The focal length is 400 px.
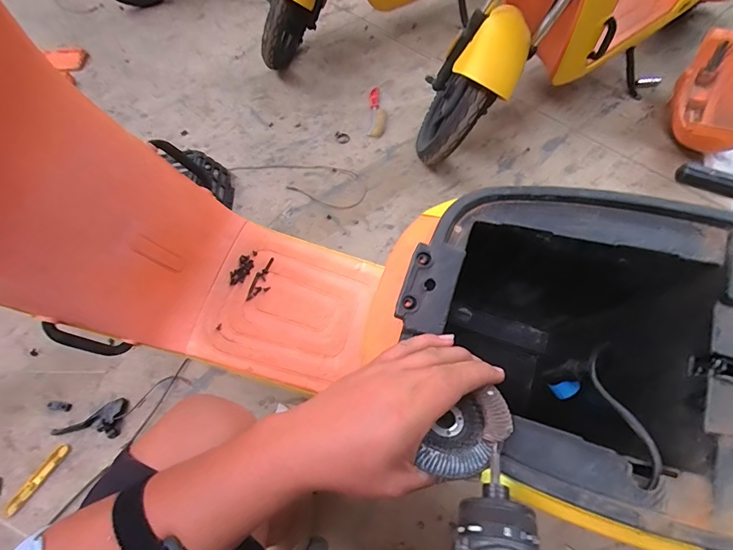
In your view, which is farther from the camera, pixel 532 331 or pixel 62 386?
pixel 62 386

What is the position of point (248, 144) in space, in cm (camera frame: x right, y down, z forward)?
(-39.0, -43.2, 133.9)

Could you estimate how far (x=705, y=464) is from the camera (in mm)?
275

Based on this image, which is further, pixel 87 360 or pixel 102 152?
pixel 87 360

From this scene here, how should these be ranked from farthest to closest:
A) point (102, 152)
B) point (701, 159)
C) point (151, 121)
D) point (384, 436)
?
point (151, 121)
point (701, 159)
point (102, 152)
point (384, 436)

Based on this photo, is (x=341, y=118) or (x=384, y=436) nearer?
(x=384, y=436)

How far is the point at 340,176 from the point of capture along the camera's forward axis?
4.113 ft

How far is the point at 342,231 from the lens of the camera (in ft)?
3.714

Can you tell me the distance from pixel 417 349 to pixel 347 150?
43.54 inches

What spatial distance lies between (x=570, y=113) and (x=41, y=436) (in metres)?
1.714

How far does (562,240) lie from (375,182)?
0.933 metres

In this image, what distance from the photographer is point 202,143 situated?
50.67 inches

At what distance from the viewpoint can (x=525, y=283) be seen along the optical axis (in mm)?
479

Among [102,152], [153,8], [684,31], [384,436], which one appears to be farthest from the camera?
[153,8]

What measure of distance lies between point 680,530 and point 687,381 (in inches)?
4.36

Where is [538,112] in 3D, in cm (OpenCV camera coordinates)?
(58.4, -55.1, 137.5)

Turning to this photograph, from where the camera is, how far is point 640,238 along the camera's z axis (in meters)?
0.341

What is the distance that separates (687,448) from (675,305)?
0.121 metres

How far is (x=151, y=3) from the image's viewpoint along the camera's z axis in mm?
1919

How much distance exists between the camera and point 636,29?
1.268 meters

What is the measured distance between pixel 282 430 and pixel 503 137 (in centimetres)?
128.1

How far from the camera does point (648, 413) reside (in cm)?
34.2

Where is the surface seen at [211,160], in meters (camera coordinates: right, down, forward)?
(-0.452, -0.333, 1.176)
